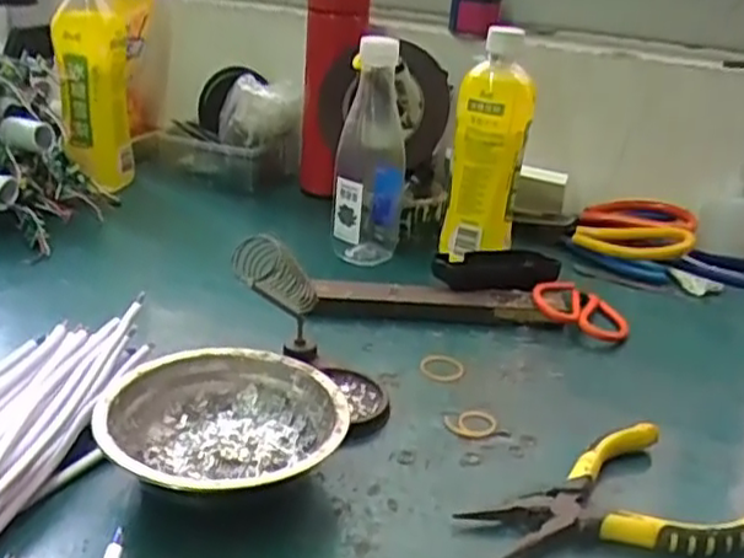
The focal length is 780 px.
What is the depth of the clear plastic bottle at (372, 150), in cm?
67.6
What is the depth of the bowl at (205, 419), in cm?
41.7
